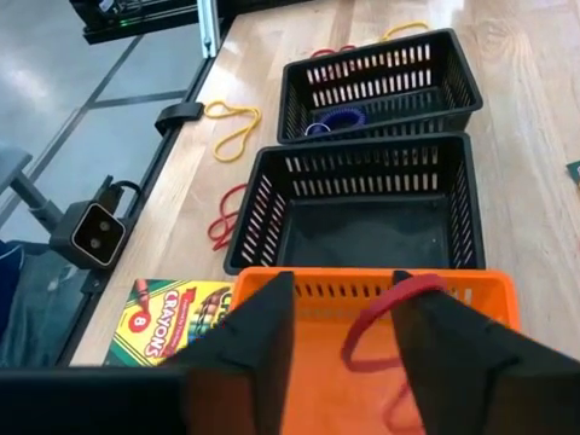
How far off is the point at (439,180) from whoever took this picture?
I'd say 290mm.
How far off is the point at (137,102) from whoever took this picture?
I'd say 2257mm.
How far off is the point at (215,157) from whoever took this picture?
I'd say 411mm.
